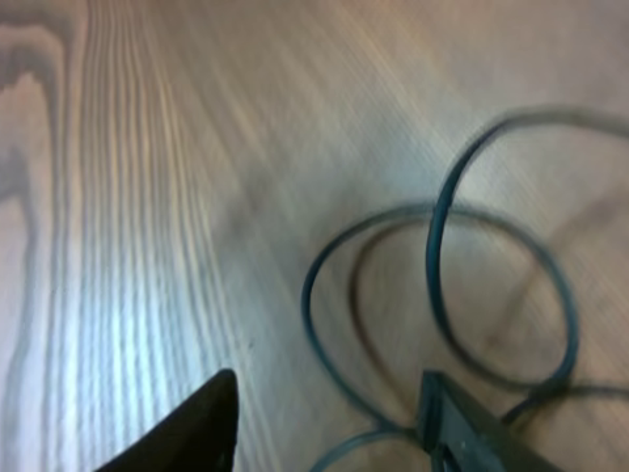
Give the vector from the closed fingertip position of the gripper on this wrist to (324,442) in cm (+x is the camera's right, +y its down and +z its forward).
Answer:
(0.0, 4.7, 7.3)

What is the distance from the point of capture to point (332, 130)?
241mm

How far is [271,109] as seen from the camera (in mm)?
261

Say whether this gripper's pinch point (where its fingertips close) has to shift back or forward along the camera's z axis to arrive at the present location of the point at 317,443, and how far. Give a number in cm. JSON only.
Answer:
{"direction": "forward", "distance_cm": 7.3}

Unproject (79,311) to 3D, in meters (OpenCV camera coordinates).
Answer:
(-0.123, 0.039, 0.228)

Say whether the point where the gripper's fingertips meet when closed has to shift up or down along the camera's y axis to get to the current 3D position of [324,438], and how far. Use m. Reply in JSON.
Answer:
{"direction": "down", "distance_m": 0.046}

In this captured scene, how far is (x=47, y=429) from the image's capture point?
0.660 feet

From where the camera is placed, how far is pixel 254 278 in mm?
210

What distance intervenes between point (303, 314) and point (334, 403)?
4.1cm

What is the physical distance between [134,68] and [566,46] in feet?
0.939

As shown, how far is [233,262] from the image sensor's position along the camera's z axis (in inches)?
8.54

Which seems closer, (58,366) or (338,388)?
(338,388)

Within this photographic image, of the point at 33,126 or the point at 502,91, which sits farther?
the point at 33,126

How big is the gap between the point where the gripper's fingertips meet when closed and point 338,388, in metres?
0.086

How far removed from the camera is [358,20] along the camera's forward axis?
280mm

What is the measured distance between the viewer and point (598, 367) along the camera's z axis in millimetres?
155

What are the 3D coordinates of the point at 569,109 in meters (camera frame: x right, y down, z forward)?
(0.131, -0.065, 0.210)

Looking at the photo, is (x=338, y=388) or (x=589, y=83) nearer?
(x=338, y=388)

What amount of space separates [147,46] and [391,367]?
0.294 metres

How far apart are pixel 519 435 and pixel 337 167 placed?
0.148 metres

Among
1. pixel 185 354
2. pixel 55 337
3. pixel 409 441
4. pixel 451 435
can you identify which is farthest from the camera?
pixel 55 337

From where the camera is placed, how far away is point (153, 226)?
241 mm

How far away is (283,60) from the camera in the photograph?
0.279 metres

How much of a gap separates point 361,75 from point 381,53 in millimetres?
22

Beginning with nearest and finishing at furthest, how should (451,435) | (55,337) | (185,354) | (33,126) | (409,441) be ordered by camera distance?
1. (451,435)
2. (409,441)
3. (185,354)
4. (55,337)
5. (33,126)

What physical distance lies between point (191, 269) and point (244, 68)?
144 mm

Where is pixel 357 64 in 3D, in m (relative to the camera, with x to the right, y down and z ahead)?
(0.027, -0.106, 0.261)
